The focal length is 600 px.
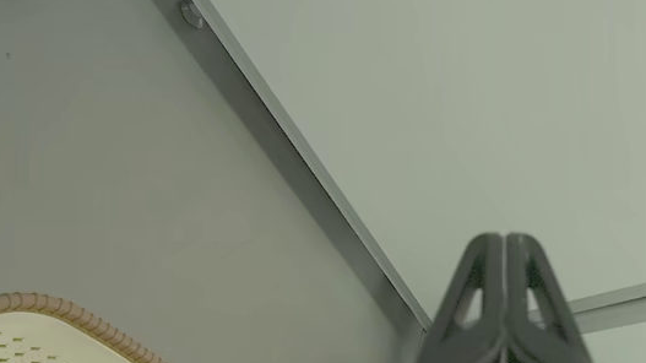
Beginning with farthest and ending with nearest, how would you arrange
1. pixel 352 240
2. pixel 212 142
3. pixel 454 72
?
pixel 352 240 > pixel 212 142 > pixel 454 72

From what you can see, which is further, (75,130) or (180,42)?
(180,42)

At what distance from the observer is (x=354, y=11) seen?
71.2cm

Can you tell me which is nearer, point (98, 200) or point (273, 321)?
point (98, 200)

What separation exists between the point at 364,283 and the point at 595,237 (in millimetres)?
383

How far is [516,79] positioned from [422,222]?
262 millimetres

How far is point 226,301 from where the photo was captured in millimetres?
751

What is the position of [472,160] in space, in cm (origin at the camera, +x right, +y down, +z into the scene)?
(19.4, -3.0, 77.5)

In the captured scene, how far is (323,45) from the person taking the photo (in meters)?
0.751

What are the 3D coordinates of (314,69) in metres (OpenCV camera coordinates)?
(-0.007, -0.137, 0.772)

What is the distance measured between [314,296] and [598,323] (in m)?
0.444

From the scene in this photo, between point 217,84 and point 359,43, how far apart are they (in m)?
0.221

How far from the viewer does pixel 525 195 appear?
78.0cm

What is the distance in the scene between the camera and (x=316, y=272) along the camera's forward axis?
2.968ft

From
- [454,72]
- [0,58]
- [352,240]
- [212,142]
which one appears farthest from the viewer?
[352,240]

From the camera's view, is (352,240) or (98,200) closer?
(98,200)

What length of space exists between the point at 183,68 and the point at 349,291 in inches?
15.69

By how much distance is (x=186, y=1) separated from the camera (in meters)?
0.858

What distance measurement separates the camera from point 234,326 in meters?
0.747

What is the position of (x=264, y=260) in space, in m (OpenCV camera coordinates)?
(-0.073, 0.104, 0.824)

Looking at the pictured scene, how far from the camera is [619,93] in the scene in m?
0.659

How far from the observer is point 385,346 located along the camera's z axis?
986 millimetres

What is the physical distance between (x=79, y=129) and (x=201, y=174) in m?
0.153
